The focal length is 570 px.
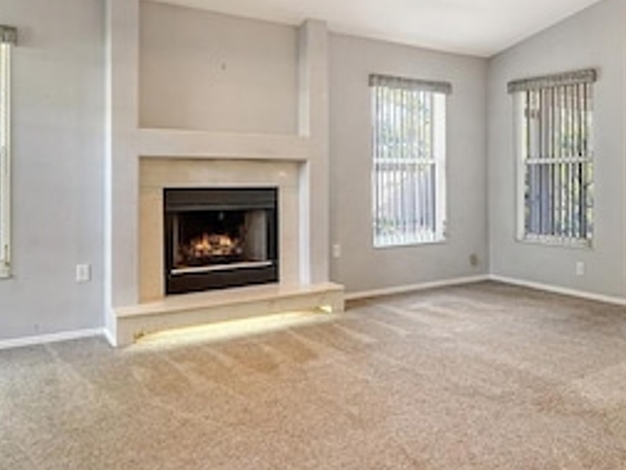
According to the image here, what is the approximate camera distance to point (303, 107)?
5.27 meters

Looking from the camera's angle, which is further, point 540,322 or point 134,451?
point 540,322

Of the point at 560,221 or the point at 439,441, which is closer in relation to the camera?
the point at 439,441

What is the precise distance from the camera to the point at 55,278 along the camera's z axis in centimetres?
454

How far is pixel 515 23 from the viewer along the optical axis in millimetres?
5504

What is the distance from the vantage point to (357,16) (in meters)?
5.10

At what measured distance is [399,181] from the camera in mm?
6057

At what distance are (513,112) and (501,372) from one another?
3.59 m

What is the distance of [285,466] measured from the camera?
2.54m

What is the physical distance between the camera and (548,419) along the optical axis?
2.84 m

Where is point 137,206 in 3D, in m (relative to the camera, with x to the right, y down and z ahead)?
(-1.32, -0.25, 4.59)

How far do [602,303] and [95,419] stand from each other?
4381 millimetres

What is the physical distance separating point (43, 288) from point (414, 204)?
11.8 feet

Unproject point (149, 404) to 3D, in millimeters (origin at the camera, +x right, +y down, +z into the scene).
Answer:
(-839, 877, 3275)

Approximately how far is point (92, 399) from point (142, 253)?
1.60 m

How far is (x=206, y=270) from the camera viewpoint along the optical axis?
5067 mm

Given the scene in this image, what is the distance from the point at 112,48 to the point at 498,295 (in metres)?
4.17

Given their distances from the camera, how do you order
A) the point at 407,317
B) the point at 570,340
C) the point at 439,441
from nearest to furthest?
the point at 439,441 → the point at 570,340 → the point at 407,317

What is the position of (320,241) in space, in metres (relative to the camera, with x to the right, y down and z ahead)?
(0.11, 0.03, 5.33)

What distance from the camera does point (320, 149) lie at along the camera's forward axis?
5247 millimetres

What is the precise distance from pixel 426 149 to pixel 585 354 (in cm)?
305

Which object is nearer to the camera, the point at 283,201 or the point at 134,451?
the point at 134,451

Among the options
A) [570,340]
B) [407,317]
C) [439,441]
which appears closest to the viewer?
[439,441]
